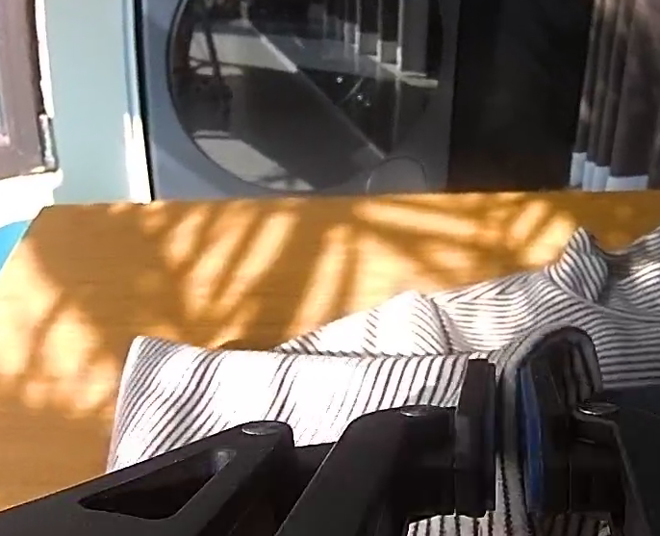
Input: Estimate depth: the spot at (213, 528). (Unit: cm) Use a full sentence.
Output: The camera is separated from the spot at (213, 528) by 7.6 centimetres.
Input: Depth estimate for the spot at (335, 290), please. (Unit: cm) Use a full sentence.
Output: The range from the camera to the spot at (335, 290) is 39.3 centimetres.
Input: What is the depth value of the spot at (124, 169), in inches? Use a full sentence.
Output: Relative to the camera, the spot at (124, 169) sits at a depth of 51.4 inches.
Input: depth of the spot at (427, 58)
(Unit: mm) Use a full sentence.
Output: From where the picture was taken, the spot at (427, 58) is about 1342 millimetres away.
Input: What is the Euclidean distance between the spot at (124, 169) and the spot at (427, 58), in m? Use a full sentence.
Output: The segment joining the spot at (124, 169) and the spot at (427, 58) has a length of 0.617 metres.
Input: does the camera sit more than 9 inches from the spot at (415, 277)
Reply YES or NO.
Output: YES
